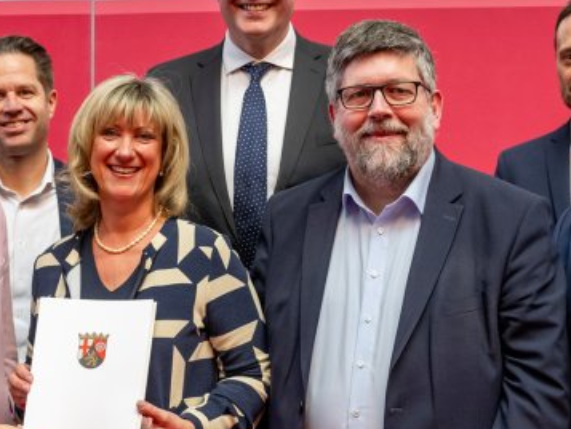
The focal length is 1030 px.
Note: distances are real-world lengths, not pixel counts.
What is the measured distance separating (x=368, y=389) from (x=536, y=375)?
0.39 meters

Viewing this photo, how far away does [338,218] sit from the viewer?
2712mm

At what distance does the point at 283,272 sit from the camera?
8.78 ft

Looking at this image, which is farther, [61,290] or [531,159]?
[531,159]

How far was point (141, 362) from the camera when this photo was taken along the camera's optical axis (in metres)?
2.36

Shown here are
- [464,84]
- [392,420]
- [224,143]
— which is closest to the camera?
[392,420]

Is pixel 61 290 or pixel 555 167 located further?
pixel 555 167

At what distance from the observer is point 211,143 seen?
330 centimetres

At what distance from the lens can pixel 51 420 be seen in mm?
2349

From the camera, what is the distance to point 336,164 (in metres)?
3.30

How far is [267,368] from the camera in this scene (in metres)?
2.60

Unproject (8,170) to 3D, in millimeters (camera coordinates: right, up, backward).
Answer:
(-963, 157, -3507)

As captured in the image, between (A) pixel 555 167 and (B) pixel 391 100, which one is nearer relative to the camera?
(B) pixel 391 100

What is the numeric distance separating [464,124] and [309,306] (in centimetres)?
217

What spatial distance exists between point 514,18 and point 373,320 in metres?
2.39

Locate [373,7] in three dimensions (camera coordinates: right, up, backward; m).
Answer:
(0.36, 0.88, -4.55)

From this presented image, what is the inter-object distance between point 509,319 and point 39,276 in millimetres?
1178

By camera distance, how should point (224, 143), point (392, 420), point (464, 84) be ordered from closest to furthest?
point (392, 420), point (224, 143), point (464, 84)

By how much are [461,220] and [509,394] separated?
43 cm

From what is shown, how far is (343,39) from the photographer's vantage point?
2698mm

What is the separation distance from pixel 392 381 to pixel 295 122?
1.12m

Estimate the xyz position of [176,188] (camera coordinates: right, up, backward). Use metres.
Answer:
(-0.29, 0.07, -2.71)

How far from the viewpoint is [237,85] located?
136 inches
